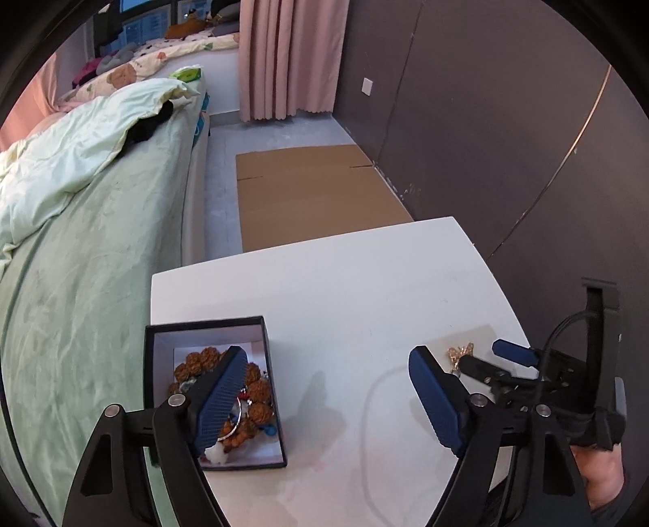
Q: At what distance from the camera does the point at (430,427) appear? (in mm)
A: Maybe 203 mm.
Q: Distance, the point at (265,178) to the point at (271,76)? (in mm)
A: 694 mm
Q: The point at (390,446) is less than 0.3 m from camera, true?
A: yes
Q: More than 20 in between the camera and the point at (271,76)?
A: yes
